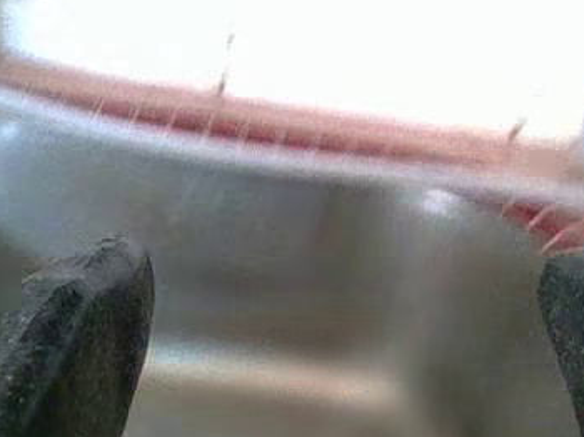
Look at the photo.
### From the spot at pixel column 19, row 82, how far is the spot at pixel column 533, row 10 in centimeters? Roughly is fine. Leave out the unit.
31

### What's the distance from my viewpoint to the spot at pixel column 132, row 172 in centimeters? Roughly is fine. Leave out the unit.
36

### What distance separates the spot at pixel column 19, row 82 from the camera in centimeters? Roughly is fine. Leave out the unit.
37

### Tell me the distance from the camera to the spot at pixel column 127, row 167. Answer in centimeters. Roughly is fine. Leave out the unit.
36

